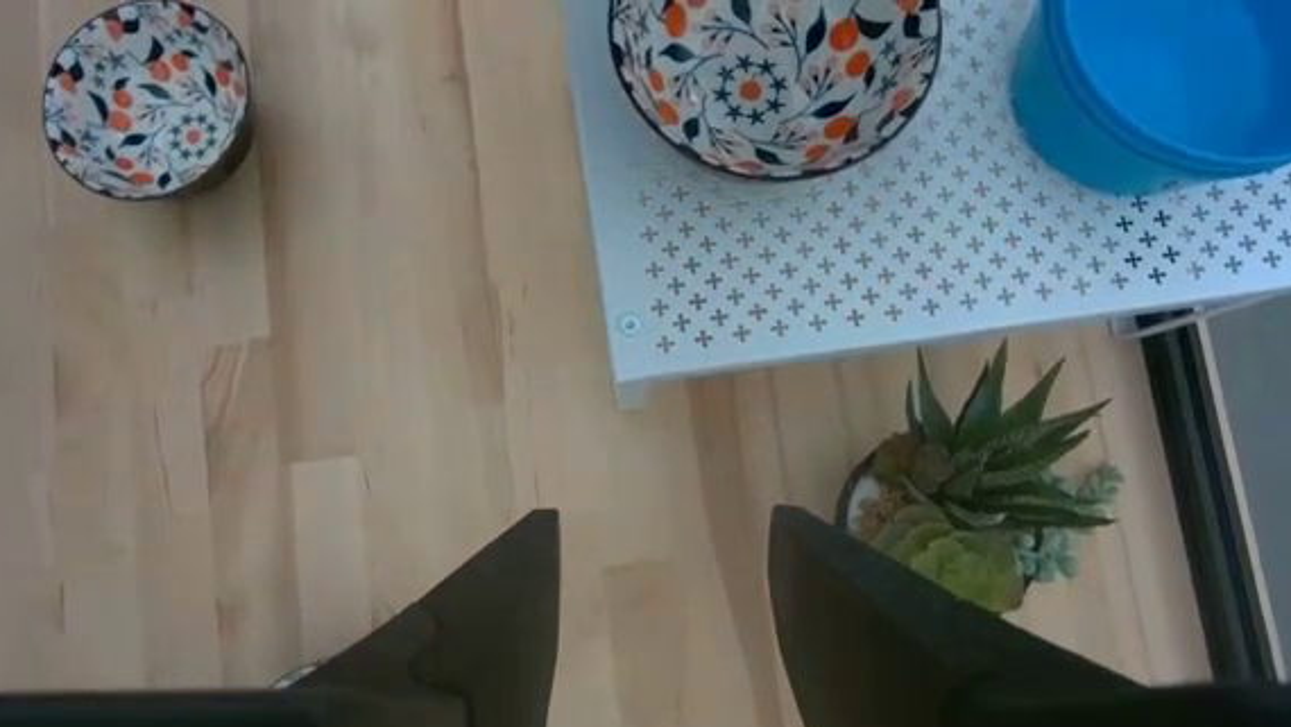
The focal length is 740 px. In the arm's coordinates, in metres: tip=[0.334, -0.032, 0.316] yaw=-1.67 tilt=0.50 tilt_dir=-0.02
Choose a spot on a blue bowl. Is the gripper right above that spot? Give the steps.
Blue bowl: pixel (1167, 93)
Spot straight below the gripper: (643, 523)
Gap right in the image ≈ 0.217 m
Gap up in the image ≈ 0.176 m
Image right, in the arm's axes = (cos(yaw), sin(yaw)) = (cos(-1.67), sin(-1.67)) = (-0.099, -0.995)
Image up, in the arm's axes = (-sin(yaw), cos(yaw)) = (0.995, -0.099)
Move = gap right * image right + gap up * image up = 0.217 * (-0.099, -0.995) + 0.176 * (0.995, -0.099) = (0.154, -0.233) m
Goal = tip + move = (0.334, -0.032) + (0.154, -0.233) = (0.488, -0.265) m
Distance to move = sqrt(0.154^2 + (-0.233)^2) = 0.279 m
Lined up (within 0.02 m)? 0.279 >= 0.02, so no
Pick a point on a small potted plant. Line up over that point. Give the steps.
Small potted plant: pixel (956, 499)
Spot straight below the gripper: (643, 523)
Gap right in the image ≈ 0.146 m
Gap up in the image ≈ 0.011 m
Image right, in the arm's axes = (cos(yaw), sin(yaw)) = (cos(-1.67), sin(-1.67)) = (-0.099, -0.995)
Image up, in the arm's axes = (-sin(yaw), cos(yaw)) = (0.995, -0.099)
Move = gap right * image right + gap up * image up = 0.146 * (-0.099, -0.995) + 0.011 * (0.995, -0.099) = (-0.004, -0.146) m
Goal = tip + move = (0.334, -0.032) + (-0.004, -0.146) = (0.330, -0.178) m
Distance to move = sqrt((-0.004)^2 + (-0.146)^2) = 0.146 m
Lined up before moving (within 0.02 m)? 0.146 >= 0.02, so no
